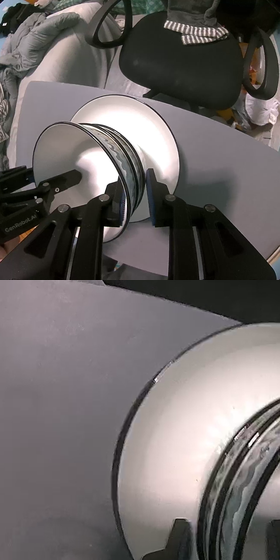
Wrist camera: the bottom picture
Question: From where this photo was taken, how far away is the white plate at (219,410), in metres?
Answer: 0.151 m.

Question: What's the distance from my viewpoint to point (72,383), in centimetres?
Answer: 18.3 cm.

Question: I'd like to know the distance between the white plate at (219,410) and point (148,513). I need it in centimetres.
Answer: 6.3 cm.

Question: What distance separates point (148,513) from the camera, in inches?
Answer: 5.9 in.

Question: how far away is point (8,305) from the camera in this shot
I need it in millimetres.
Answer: 181 mm.

